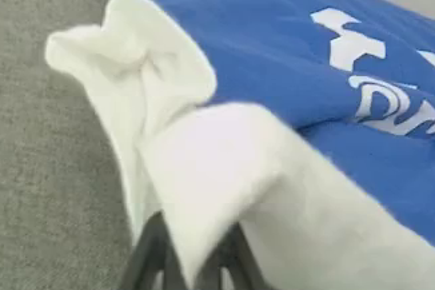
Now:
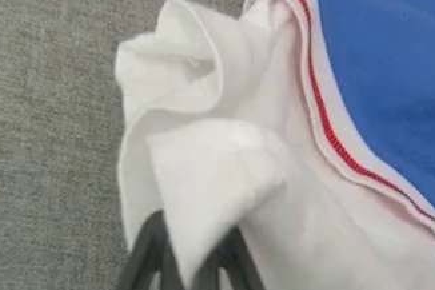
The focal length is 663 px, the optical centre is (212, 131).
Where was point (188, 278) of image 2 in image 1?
on the gripper
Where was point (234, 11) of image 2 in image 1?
out of view
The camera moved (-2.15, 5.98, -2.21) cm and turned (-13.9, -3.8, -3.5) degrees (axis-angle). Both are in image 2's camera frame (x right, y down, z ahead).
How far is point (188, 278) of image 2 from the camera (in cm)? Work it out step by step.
Match in image 1: it moves with the camera, so can't triangulate
Depth by eye: about 8.6 cm
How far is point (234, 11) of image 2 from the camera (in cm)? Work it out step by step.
Match in image 1: out of view, so can't triangulate
Depth by eye: about 20.0 cm
